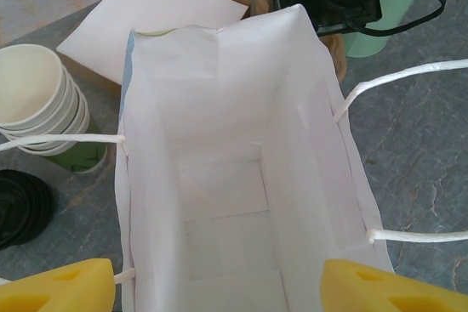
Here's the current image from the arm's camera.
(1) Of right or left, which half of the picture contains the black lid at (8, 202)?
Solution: left
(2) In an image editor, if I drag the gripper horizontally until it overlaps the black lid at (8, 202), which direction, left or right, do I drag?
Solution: left
